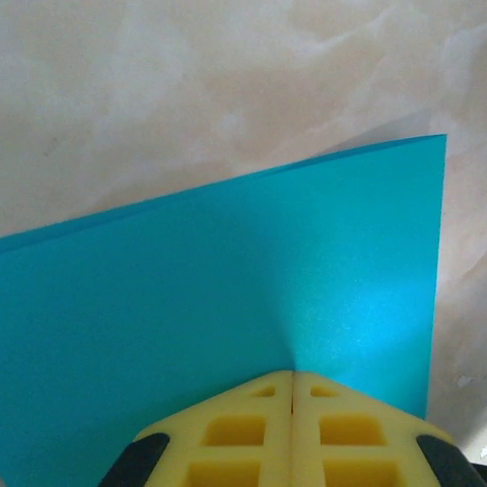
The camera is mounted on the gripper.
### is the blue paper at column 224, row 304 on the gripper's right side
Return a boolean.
false

